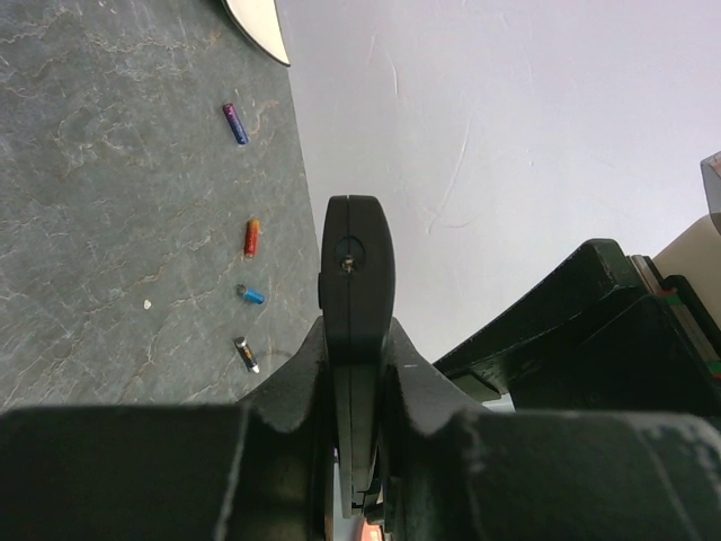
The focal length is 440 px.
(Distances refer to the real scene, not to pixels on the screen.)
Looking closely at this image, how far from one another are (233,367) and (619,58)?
2.345 ft

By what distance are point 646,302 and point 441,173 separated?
621 millimetres

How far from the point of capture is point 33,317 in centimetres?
20.5

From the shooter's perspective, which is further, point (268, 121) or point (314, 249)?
point (314, 249)

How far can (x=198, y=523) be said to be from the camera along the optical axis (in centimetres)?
3.4

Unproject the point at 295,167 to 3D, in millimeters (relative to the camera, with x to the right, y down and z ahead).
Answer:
(-109, -158, 669)

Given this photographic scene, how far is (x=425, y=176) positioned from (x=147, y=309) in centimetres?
54.6

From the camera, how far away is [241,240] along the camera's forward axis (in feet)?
1.455

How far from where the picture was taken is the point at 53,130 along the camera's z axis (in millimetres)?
230

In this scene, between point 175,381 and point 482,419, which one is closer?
point 482,419

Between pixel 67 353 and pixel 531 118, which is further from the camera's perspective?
pixel 531 118

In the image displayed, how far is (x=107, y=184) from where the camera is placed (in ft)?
0.869

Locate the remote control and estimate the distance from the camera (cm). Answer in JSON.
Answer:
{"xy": [358, 282], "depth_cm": 8.2}

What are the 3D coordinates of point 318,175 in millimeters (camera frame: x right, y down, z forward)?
(-84, -163, 750)

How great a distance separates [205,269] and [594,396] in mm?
303

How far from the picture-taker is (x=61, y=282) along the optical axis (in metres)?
0.223

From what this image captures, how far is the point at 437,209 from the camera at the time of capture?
2.463 feet

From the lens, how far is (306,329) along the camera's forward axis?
626 mm
